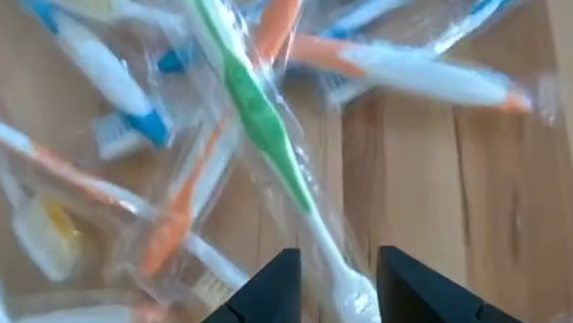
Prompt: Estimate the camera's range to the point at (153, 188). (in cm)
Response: It's 15.8 cm away.

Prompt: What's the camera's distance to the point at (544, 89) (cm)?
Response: That's 17.6 cm.

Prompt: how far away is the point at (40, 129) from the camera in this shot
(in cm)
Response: It's roughly 17.8 cm from the lens.

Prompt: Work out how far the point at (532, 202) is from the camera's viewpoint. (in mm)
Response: 163 mm or so.

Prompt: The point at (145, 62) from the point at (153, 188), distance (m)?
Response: Just about 0.050 m.

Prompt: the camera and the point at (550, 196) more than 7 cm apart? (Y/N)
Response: Y

